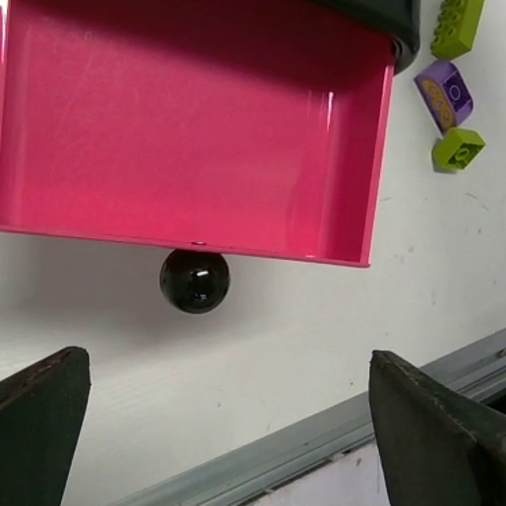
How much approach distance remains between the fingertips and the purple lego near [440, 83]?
37.4cm
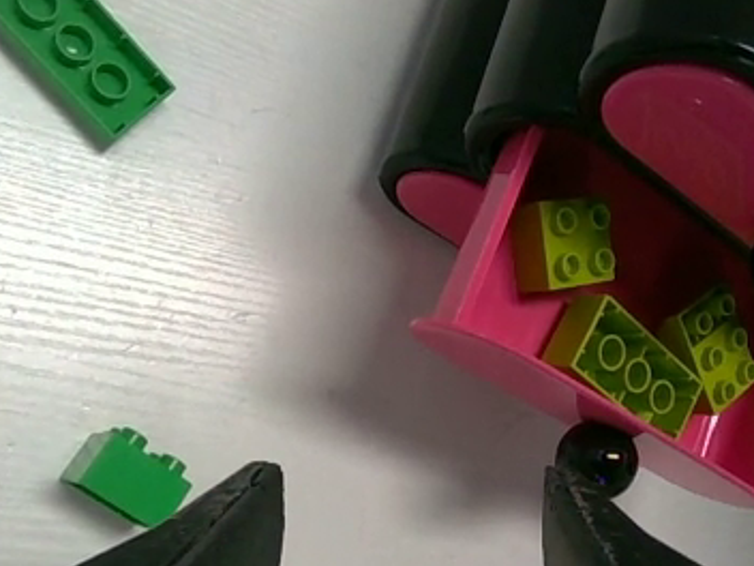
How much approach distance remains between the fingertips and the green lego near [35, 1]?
19.8cm
